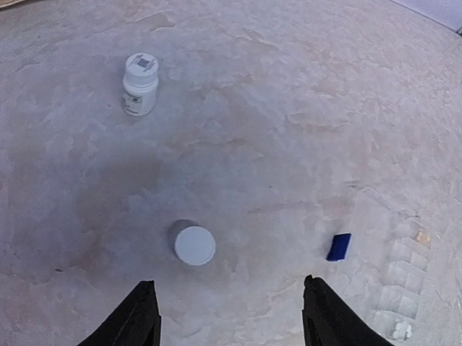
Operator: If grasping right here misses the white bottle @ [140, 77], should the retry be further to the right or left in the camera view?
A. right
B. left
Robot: B
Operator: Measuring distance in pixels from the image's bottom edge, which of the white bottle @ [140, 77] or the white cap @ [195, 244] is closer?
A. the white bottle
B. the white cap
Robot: B
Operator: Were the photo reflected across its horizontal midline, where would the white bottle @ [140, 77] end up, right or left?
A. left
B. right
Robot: A
